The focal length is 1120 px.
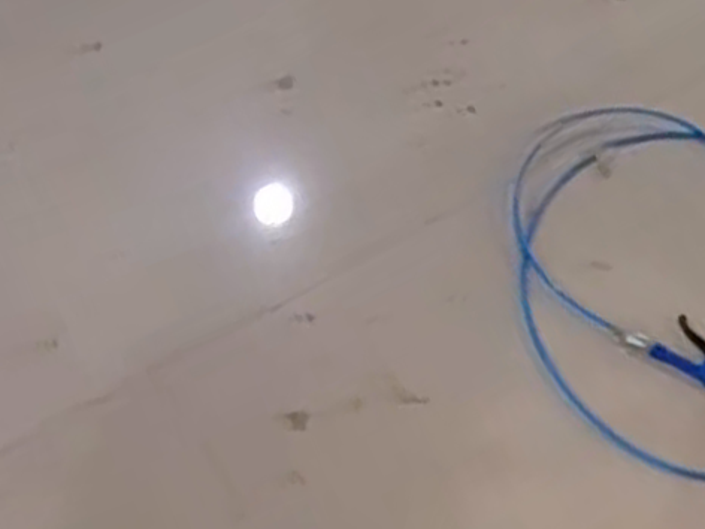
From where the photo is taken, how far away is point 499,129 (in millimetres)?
1736

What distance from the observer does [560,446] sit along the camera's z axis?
1460 millimetres

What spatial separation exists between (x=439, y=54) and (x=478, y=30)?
91 mm

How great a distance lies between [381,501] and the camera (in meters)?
1.438

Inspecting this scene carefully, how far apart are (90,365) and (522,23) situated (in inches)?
35.40

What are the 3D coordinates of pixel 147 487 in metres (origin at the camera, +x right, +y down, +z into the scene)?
(-0.262, 0.285, 1.439)

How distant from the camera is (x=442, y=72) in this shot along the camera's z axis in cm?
177.8

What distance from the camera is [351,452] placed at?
1461mm

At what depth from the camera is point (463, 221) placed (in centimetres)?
165.1

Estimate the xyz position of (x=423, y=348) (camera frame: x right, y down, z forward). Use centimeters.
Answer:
(9.6, 11.5, 153.5)

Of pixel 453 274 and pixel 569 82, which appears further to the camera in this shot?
pixel 569 82

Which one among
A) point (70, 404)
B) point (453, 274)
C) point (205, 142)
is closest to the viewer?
point (70, 404)

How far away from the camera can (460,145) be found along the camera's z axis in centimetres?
171.8

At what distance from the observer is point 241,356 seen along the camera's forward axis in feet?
4.991

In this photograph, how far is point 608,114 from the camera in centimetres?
176.9

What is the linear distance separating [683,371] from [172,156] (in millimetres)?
842

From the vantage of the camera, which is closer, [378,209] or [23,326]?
[23,326]

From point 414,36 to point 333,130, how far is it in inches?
8.65

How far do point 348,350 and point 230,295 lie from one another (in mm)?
185

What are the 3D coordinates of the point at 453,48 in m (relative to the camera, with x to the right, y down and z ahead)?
(0.163, -0.349, 1.808)

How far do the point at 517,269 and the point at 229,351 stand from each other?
424mm

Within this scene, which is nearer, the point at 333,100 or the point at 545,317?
the point at 545,317

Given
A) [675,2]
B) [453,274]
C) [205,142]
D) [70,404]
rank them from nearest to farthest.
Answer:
1. [70,404]
2. [453,274]
3. [205,142]
4. [675,2]
